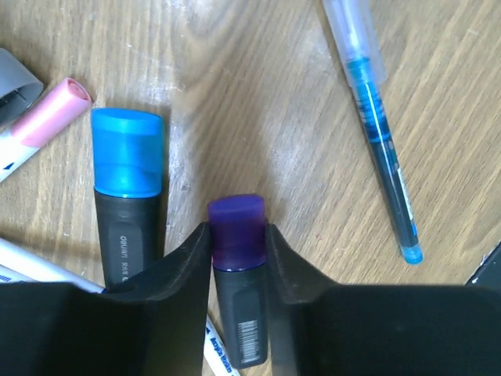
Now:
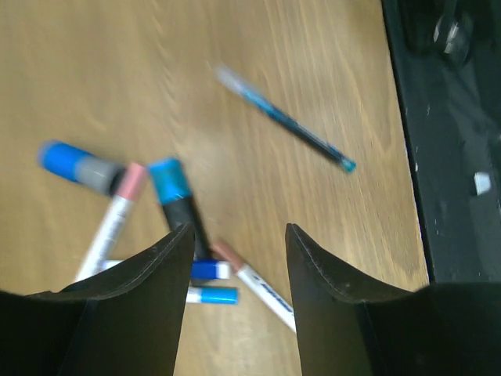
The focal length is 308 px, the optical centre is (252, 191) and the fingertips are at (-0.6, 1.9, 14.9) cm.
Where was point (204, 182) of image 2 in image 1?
[191, 171]
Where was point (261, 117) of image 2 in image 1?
[347, 115]
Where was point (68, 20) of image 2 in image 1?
out of view
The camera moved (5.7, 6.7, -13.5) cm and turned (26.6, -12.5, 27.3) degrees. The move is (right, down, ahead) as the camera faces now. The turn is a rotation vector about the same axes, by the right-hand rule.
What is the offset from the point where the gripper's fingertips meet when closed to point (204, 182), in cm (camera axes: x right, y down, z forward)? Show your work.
Match in image 1: (191, 171)
Lens distortion: small
Corrected for the turn = (191, 171) rotated by (-26.6, 12.5, -27.3) degrees = (289, 332)
Parallax in y = 332 − 182 = 150 px
Pixels from centre = 332 − 191 = 141 px
Depth = (focal length × move down − pixels from centre × move ahead) ÷ parallax = (308 × 6.7 − 141 × (-13.5)) ÷ 150 = (2063.6 − (-1903.5)) ÷ 150 = 3967.1 ÷ 150 = 26.4 cm
Right of the camera = (x − centre x) × depth ÷ focal length = (204 − 252) × 26.4 ÷ 308 = -4.1 cm
Down from the camera = (y − centre y) × depth ÷ focal length = (182 − 191) × 26.4 ÷ 308 = -0.8 cm
Offset = (right, down, depth) − fingertips = (-4.1, -0.8, 26.4) − (-0.6, 1.9, 14.9) = (-3.5, -2.7, 11.5) cm
Would closing now pinch that exact spot? no
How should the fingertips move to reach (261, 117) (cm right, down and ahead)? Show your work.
Match in image 1: (347, 115)
Lens distortion: small
Corrected for the turn = (347, 115) rotated by (-26.6, 12.5, -27.3) degrees = (405, 201)
Parallax in x = 405 − 261 = 144 px
Pixels from centre = 405 − 252 = 153 px
Depth = (focal length × move right − pixels from centre × move ahead) ÷ parallax = (308 × 5.7 − 153 × (-13.5)) ÷ 144 = (1755.6 − (-2065.5)) ÷ 144 = 3821.1 ÷ 144 = 26.5 cm
Right of the camera = (x − centre x) × depth ÷ focal length = (261 − 252) × 26.5 ÷ 308 = 0.8 cm
Down from the camera = (y − centre y) × depth ÷ focal length = (117 − 191) × 26.5 ÷ 308 = -6.4 cm
Offset = (right, down, depth) − fingertips = (0.8, -6.4, 26.5) − (-0.6, 1.9, 14.9) = (1.4, -8.3, 11.6) cm
Would closing now pinch that exact spot? no
